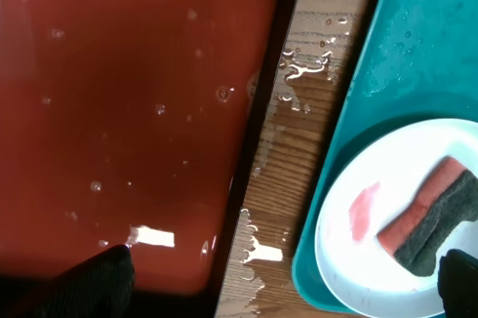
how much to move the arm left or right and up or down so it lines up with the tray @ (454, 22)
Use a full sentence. Before approaching the tray @ (454, 22), the arm must first move 4.7 in right and 2.2 in up.
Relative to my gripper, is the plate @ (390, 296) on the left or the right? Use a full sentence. With respect to the fingers, the plate @ (390, 296) is located on the right.
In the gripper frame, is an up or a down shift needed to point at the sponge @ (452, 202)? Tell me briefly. The gripper should go down.
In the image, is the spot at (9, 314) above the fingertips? No.
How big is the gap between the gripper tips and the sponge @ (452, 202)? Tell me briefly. The sponge @ (452, 202) lies roughly 7.7 in from the fingertips.
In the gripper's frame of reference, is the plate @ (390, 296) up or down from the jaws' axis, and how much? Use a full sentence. In the wrist view, the vertical jog that puts the tool tip in line with the plate @ (390, 296) is 7.1 in down.
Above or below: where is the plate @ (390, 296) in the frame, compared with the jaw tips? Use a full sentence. In the frame, the plate @ (390, 296) is below the jaw tips.
